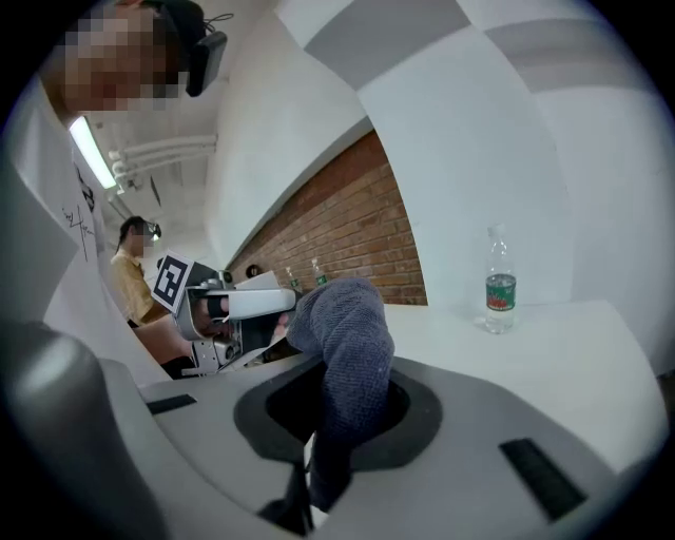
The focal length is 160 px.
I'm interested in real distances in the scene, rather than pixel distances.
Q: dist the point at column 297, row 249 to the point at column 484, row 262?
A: approx. 108.6 centimeters
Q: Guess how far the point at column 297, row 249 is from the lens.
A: approx. 115.0 centimeters
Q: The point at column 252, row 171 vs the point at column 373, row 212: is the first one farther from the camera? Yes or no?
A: yes
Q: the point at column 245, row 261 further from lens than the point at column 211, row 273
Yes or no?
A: yes
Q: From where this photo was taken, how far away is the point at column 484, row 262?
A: approx. 31.0 centimeters
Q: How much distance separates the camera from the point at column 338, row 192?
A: approx. 73.8 centimeters
